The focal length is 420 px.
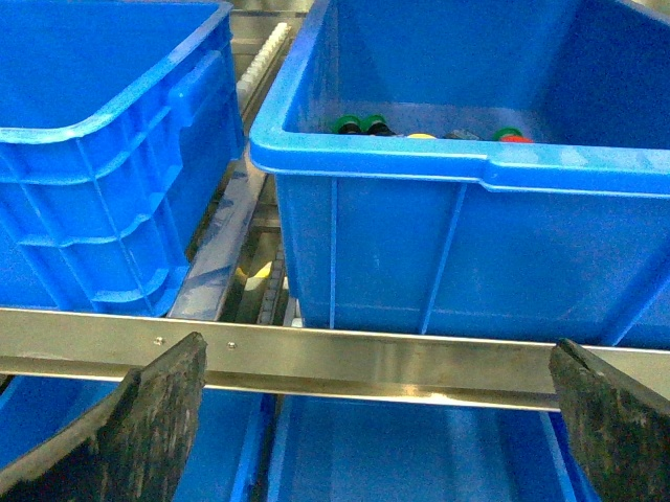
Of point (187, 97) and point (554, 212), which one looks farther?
point (187, 97)

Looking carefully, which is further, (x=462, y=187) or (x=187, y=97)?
(x=187, y=97)

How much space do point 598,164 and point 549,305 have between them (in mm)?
116

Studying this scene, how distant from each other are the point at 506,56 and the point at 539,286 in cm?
45.5

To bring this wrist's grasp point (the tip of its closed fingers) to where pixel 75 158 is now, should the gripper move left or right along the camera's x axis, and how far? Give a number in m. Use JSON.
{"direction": "left", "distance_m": 0.151}

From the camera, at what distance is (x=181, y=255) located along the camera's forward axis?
34.7 centimetres

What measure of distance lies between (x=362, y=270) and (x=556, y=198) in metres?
0.117

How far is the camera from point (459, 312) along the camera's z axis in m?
0.287

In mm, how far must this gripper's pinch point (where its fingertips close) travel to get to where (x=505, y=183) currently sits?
128

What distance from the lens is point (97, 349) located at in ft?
0.952

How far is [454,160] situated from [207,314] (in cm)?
21.7

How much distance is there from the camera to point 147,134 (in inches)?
10.78

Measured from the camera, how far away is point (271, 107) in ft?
0.773

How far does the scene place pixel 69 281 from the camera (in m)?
0.299

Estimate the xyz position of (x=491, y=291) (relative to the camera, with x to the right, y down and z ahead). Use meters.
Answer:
(0.101, 0.022, 0.269)

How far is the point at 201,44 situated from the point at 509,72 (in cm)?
44.4

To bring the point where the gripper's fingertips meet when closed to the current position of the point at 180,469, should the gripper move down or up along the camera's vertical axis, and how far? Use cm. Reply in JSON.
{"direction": "down", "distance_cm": 2.4}

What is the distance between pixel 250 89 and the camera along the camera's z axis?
68.6cm

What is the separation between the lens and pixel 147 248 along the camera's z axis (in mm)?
300

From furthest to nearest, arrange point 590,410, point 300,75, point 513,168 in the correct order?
point 300,75 > point 513,168 > point 590,410

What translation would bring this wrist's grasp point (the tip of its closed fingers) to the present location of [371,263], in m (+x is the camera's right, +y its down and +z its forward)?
(0.014, -0.018, 0.158)

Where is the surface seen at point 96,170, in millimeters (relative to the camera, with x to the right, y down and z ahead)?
(-136, -49, 236)

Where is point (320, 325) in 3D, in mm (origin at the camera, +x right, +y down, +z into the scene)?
(-10, 51, 310)

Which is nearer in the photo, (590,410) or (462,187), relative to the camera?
(590,410)

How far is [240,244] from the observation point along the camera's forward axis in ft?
1.220

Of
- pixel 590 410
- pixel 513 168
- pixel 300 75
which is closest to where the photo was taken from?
pixel 590 410

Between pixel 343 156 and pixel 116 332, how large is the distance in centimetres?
19.9
